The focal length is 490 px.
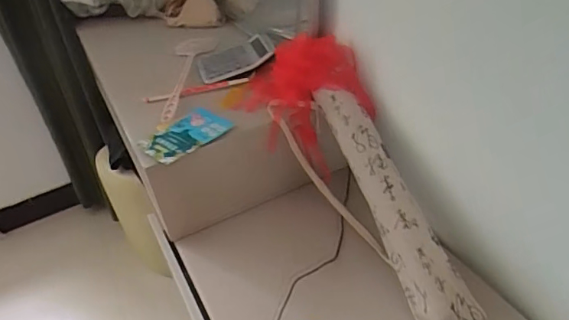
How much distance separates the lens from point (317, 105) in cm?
92.5

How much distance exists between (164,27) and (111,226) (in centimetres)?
91.2

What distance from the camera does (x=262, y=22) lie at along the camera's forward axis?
55.75 inches

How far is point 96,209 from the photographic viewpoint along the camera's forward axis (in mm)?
2021

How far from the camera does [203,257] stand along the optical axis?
93.7 cm

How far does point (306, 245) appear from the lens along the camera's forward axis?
94.1 cm

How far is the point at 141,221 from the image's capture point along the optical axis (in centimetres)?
175.5

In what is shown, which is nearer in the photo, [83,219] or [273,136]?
[273,136]

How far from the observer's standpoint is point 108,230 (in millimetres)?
1997

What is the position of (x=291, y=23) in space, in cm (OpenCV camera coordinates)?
(1.9, -36.3, 129.6)

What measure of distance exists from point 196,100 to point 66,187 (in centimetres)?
123.6

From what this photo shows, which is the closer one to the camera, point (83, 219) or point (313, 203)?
point (313, 203)

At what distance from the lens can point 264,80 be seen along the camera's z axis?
100.2cm

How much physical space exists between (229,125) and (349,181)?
301 mm

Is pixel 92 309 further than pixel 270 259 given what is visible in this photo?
Yes

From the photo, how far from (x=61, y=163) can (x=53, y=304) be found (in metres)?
0.65

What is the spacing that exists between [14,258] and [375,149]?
1928mm

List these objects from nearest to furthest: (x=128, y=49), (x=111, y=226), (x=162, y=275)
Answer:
(x=128, y=49)
(x=162, y=275)
(x=111, y=226)

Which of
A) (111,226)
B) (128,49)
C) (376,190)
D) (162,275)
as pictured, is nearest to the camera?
(376,190)

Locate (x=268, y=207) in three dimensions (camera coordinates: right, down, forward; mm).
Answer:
(-34, 99, 1008)

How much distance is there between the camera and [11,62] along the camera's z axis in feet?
5.76

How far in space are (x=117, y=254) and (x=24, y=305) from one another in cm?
57.7

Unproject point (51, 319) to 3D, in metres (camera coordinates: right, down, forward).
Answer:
(-1.033, 0.708, 2.161)
